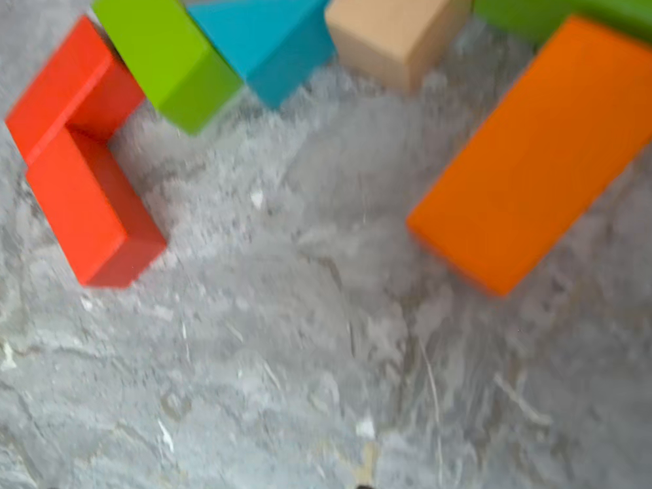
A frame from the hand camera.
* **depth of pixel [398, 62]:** 5.5 in.
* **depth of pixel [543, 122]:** 5.0 in.
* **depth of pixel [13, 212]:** 8.0 in.
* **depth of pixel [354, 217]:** 6.4 in.
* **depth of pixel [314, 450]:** 6.2 in.
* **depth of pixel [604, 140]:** 4.9 in.
